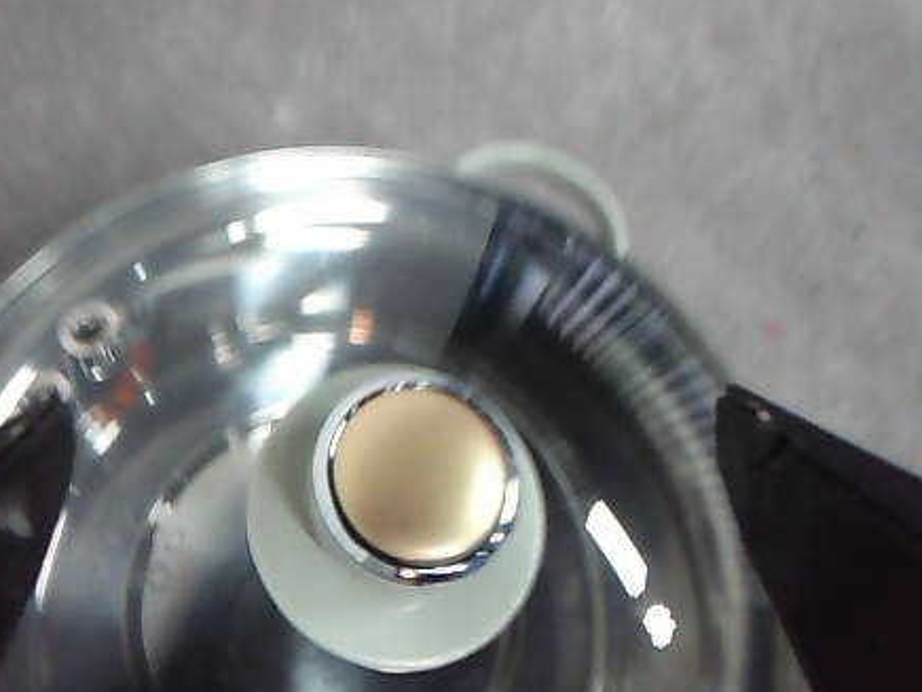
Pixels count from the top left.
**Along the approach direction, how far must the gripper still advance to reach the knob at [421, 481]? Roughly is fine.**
roughly 6 centimeters

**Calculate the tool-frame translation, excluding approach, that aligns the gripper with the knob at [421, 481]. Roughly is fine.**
1 centimeter to the right / 5 centimeters down

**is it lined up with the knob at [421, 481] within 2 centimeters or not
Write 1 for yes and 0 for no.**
0

